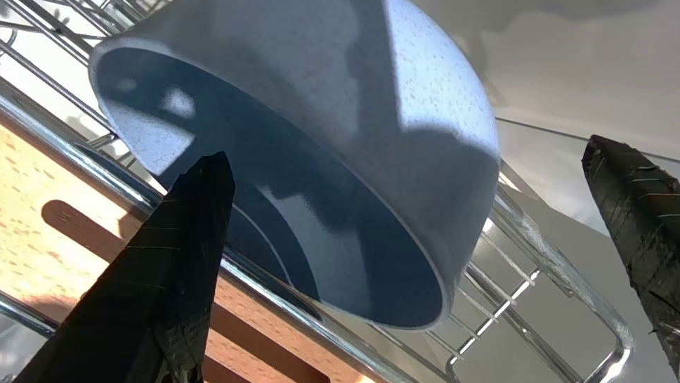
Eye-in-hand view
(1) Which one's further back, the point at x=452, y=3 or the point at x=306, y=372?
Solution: The point at x=452, y=3.
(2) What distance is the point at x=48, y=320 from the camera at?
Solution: 16.8 cm.
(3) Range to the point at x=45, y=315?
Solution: 16.7 cm.
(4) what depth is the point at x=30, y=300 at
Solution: 16.6 cm.
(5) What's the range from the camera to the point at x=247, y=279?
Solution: 17.3 cm.
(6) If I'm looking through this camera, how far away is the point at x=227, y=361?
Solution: 18.2 cm.
